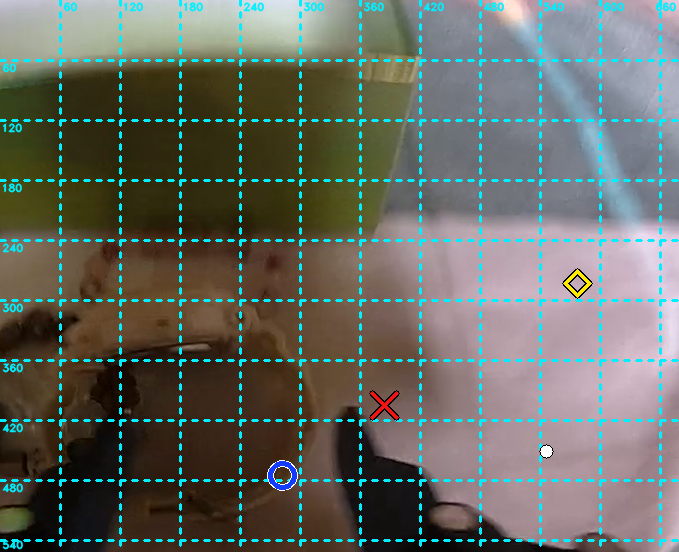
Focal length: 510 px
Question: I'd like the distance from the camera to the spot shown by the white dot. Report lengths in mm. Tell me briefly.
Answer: 148 millimeters.

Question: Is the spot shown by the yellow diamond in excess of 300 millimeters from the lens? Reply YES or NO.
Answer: NO

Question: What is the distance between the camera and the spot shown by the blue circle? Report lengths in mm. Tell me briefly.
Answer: The spot shown by the blue circle sits about 130 millimeters away.

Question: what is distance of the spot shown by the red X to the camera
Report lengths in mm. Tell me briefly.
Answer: Its depth is about 150 millimeters.

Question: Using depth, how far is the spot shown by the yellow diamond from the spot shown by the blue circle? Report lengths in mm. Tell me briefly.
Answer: Straight line: 129 millimeters.

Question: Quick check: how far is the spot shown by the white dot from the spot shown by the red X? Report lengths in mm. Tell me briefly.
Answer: That's roughly 57 millimeters.

